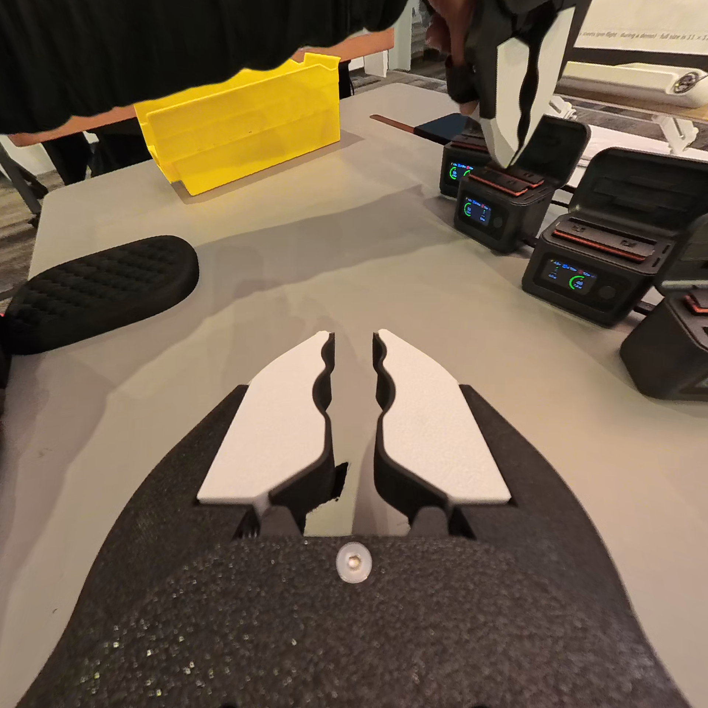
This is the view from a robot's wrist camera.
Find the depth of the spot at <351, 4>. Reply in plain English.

The depth is 8.4 inches.

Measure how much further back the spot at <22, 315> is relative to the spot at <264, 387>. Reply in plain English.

Roughly 7.4 inches.

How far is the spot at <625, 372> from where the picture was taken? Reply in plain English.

7.8 inches, roughly.

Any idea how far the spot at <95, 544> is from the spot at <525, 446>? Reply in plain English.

About 9.1 inches.

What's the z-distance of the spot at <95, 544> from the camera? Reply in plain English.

6.7 inches.

